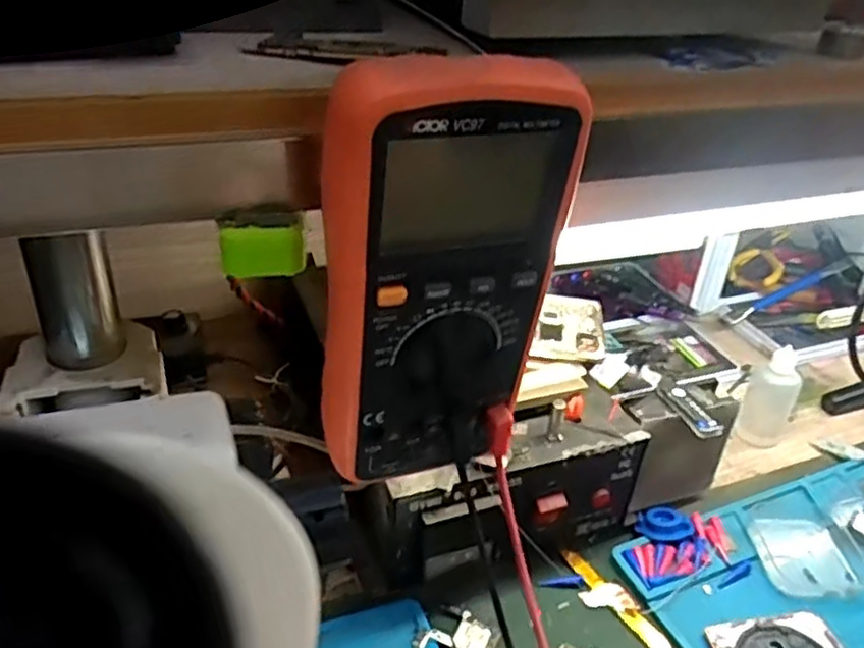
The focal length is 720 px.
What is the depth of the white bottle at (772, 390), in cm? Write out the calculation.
Edges: (788, 345), (754, 446)
Real span ≈ 8.3 cm
Span in the image = √((788 − 754)² + (446 − 345)²) = 107 px
Distance from the camera = focal length × real span ÷ span in the image = 720 × 8.3 ÷ 107 = 55.9 cm
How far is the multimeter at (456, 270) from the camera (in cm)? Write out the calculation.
Edges: (427, 55), (427, 471)
Real span ≈ 16.3 cm
Span in the image = 471 − 55 = 416 px
Distance from the camera = focal length × real span ÷ span in the image = 720 × 16.3 ÷ 416 = 28.2 cm
